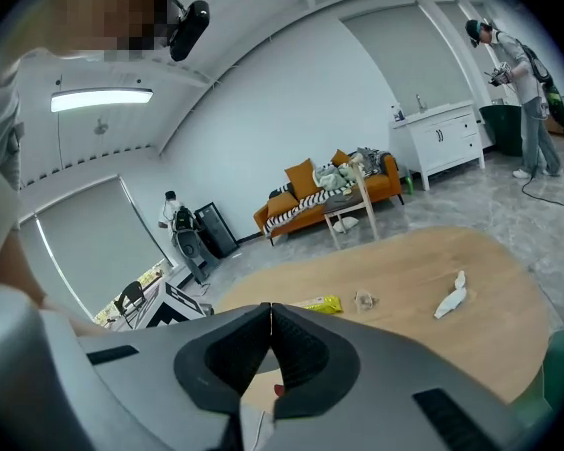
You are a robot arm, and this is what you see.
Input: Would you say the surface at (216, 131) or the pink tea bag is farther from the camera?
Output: This photo doesn't show any pink tea bag.
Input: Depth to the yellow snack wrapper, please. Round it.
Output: 34 cm.
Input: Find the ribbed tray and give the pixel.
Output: I don't see the ribbed tray anywhere in the frame.
